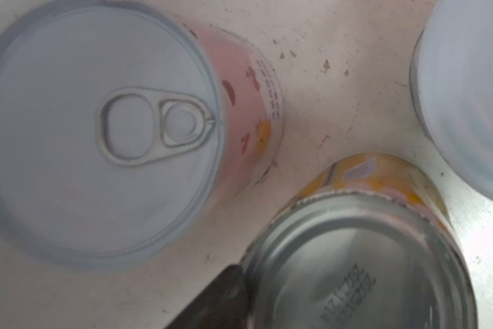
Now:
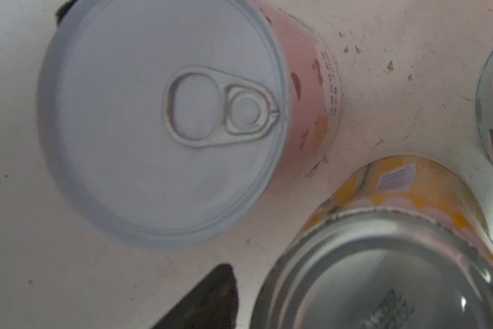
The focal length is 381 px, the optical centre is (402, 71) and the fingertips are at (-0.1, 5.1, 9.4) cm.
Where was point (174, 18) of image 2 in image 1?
[97, 44]
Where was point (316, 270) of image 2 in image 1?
[286, 254]
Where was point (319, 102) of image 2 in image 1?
[257, 107]
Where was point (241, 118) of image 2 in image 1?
[178, 130]
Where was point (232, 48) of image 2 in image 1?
[161, 65]
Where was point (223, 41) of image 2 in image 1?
[151, 60]
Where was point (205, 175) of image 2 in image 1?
[147, 192]
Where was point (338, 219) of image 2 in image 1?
[303, 205]
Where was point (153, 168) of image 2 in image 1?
[93, 193]
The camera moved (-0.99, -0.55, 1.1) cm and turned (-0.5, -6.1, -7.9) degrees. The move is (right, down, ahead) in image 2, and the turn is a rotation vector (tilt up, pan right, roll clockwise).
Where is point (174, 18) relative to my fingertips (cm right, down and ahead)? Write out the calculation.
Match in image 1: (97, 44)
Lens distortion: small, but non-square pixels can throw off triangulation
Depth ≈ 10.9 cm
Right of the camera = (x − centre x) × depth / focal length = (174 − 402) × 10.9 / 381 = -6.5 cm
Down from the camera = (y − centre y) × depth / focal length = (18 − 71) × 10.9 / 381 = -1.5 cm
Offset = (right, down, depth) − fingertips = (-6.5, -1.5, 10.9) − (-0.1, 5.1, 9.4) = (-6.4, -6.6, 1.5) cm
Between the fingers? no
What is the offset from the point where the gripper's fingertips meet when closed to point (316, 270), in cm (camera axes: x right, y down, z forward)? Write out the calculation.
Match in image 1: (286, 254)
Lens distortion: small
Without the rotation = (286, 254) rotated by (0.5, 6.1, 7.9) degrees = (307, 230)
Shift in y = 230 − 270 = -40 px
Pixels from centre = 230 − 71 = 159 px
Depth = (focal length × move down − pixels from centre × move ahead) / shift = (381 × (-0.55) − 159 × 1.1) / (-40) = (-209.55 − 174.9) / (-40) = -384.45 / (-40) = 9.6 cm
Right of the camera ≈ -2.2 cm
Down from the camera ≈ 4.7 cm
Offset = (right, down, depth) − fingertips = (-2.2, 4.7, 9.6) − (-0.1, 5.1, 9.4) = (-2.1, -0.4, 0.2) cm
Between the fingers? maybe
